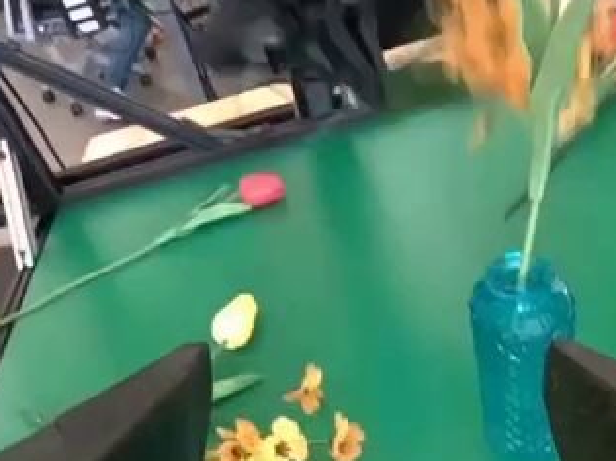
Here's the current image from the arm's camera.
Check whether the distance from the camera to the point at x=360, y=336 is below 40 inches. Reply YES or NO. YES.
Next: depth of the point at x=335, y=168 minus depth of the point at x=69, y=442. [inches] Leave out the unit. 25
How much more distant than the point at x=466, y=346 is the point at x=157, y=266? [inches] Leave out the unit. 7
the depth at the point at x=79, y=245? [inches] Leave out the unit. 29
